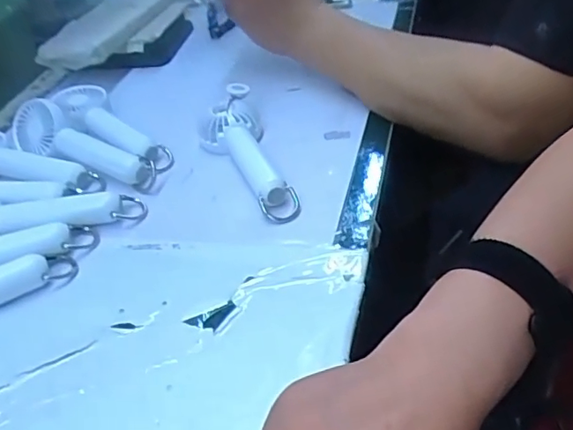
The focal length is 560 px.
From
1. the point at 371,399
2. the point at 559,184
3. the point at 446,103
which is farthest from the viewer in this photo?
the point at 446,103

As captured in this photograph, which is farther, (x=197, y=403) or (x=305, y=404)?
(x=197, y=403)

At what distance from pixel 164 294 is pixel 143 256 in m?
0.048

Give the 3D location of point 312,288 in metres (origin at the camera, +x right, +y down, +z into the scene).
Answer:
(0.017, 0.048, 0.363)

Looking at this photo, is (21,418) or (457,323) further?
(21,418)

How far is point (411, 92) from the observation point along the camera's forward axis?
0.464 meters

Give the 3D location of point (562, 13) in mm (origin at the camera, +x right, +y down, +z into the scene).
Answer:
(192, -140, 387)

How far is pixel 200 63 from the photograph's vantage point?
2.113 ft

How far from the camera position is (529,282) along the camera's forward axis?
0.266m

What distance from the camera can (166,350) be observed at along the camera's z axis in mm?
342

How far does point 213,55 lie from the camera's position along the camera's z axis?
2.116ft

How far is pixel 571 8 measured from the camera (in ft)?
1.261

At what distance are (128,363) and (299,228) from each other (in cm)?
15.0

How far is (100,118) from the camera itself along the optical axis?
0.531 m

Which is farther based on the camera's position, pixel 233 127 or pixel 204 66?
pixel 204 66

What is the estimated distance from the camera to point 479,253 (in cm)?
27.4

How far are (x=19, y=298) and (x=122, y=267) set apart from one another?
71mm

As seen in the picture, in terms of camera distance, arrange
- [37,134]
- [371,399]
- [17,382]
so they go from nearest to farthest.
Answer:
1. [371,399]
2. [17,382]
3. [37,134]

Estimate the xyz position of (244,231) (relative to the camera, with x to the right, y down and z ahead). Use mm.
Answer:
(-31, 12, 417)

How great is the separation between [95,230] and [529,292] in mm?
319

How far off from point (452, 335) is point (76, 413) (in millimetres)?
213

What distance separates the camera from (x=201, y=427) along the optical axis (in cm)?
29.8

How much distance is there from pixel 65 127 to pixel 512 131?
381 millimetres
